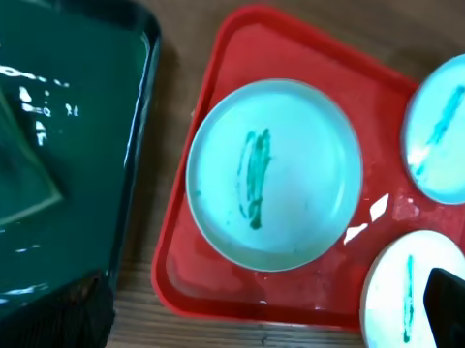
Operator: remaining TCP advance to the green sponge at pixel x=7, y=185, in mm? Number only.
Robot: 142
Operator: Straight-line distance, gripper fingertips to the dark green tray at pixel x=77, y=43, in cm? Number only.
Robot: 26.3
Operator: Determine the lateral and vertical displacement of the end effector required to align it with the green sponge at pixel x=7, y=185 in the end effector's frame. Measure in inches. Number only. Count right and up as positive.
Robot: -8.0, -1.6
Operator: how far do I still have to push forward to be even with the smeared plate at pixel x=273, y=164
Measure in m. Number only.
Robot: 0.227
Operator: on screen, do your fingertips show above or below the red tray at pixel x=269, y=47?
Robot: Below.
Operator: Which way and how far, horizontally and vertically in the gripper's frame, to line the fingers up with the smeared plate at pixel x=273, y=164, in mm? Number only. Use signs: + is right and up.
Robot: 6, -62
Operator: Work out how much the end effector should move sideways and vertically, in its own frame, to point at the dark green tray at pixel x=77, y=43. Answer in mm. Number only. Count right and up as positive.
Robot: -155, 57
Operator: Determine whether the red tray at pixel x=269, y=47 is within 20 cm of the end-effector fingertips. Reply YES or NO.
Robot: NO.
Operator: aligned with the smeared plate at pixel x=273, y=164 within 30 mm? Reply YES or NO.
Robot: NO.
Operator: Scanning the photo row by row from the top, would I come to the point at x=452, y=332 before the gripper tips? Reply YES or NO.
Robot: NO.
